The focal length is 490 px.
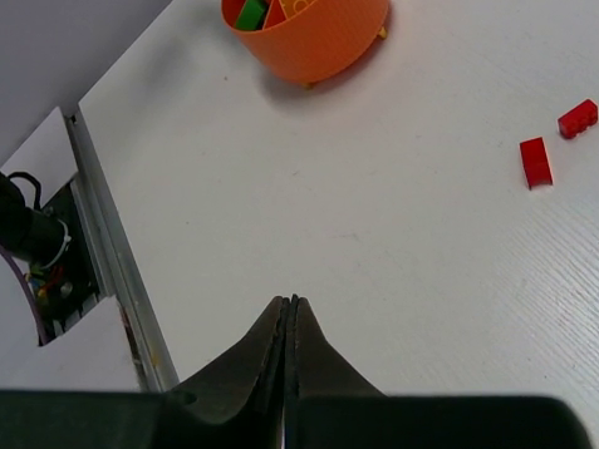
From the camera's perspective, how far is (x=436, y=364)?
1.093 feet

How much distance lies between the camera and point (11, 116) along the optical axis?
0.809m

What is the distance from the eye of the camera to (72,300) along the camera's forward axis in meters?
0.577

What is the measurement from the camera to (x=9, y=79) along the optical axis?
0.774 meters

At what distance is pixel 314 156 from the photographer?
18.77 inches

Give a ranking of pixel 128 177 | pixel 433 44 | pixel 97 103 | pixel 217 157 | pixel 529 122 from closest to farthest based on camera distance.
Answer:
pixel 529 122
pixel 433 44
pixel 217 157
pixel 128 177
pixel 97 103

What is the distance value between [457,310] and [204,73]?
0.455 m

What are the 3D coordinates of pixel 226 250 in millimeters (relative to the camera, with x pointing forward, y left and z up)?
(488, 72, -26)

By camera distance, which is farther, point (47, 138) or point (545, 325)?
point (47, 138)

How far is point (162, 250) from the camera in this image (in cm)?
54.0

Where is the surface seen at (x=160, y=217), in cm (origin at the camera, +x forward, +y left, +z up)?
(56.6, 15.9, 0.7)

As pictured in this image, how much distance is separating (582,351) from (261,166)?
33.4 cm

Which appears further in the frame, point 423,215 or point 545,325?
point 423,215

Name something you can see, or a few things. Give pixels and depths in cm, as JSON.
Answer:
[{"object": "metal rail", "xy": [118, 272], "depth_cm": 56.8}]

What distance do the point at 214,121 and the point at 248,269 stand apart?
0.693ft

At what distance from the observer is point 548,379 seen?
0.293 m

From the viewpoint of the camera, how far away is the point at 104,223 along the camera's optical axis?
62.5 cm

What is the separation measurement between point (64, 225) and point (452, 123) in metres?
0.487
